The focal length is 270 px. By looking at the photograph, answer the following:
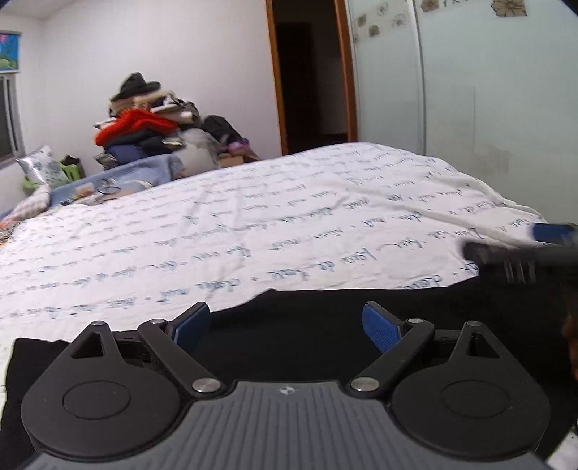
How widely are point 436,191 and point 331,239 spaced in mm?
224

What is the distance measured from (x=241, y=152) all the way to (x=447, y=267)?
239.1cm

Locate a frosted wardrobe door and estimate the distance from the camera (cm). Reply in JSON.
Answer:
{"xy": [470, 90], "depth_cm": 60.8}

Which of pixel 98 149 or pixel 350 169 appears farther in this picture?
pixel 98 149

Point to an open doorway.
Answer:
[311,83]

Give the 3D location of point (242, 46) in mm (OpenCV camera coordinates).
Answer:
(-445, -1971, 2203)

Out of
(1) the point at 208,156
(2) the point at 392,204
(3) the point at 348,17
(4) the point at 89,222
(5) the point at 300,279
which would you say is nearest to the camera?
(5) the point at 300,279

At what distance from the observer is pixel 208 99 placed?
2.396 m

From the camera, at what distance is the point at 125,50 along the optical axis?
1908mm

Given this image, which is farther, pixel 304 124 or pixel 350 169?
pixel 304 124

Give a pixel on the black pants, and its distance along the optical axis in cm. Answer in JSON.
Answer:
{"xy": [325, 318], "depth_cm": 21.8}

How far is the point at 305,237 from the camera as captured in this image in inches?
13.60

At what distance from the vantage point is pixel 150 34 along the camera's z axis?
6.238ft

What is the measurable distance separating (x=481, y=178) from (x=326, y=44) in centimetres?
341.2

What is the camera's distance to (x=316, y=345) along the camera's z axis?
197 mm

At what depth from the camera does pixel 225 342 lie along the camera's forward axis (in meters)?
0.208

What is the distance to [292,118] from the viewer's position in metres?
3.189

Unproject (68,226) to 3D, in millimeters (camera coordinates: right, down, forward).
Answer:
(-567, -41, 537)

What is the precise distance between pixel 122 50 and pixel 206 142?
1520mm

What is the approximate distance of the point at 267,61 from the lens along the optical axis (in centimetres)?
234.3
